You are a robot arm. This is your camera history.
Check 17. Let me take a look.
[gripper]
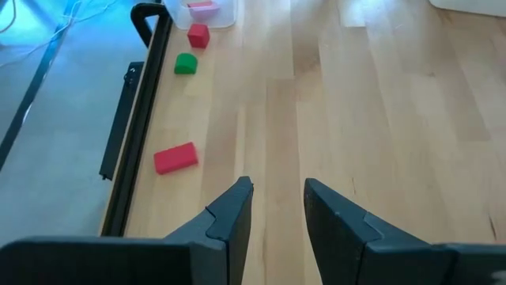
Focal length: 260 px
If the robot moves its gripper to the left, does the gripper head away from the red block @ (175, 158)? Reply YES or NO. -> NO
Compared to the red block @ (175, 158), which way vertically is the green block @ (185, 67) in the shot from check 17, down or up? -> up
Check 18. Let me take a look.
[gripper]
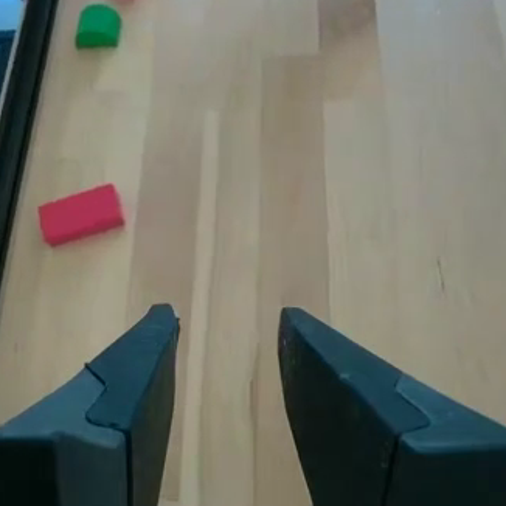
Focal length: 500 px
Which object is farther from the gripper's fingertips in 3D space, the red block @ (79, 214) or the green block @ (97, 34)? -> the green block
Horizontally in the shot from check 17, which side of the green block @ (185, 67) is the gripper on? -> right
